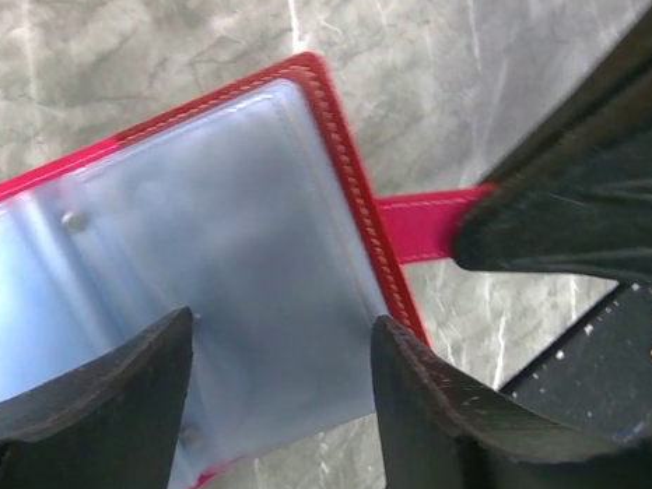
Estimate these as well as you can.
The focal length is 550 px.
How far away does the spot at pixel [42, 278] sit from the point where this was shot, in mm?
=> 135 millimetres
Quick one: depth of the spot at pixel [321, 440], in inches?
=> 7.4 inches
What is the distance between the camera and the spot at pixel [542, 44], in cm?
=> 22.9 centimetres
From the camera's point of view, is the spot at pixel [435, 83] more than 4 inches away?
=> Yes
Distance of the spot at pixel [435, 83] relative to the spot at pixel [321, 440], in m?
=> 0.134 metres
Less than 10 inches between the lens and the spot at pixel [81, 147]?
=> Yes
